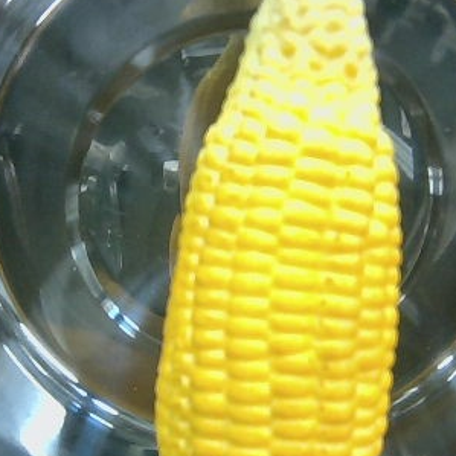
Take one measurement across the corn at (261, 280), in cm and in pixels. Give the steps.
Physical span ≈ 4.3 cm
Edge pixels: (174, 270), (397, 296)
Span in pixels = √((397 - 174)² + (296 - 270)²) = 225 px
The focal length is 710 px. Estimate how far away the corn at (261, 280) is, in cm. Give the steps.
Distance from the camera = focal length × physical span / span in pixels = 710 × 4.3 / 225 = 13.6 cm
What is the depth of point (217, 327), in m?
0.13
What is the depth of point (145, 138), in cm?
24.2
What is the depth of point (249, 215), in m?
0.13
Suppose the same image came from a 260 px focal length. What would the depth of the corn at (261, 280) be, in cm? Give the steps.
Distance from the camera = focal length × physical span / span in pixels = 260 × 4.3 / 225 = 5.0 cm
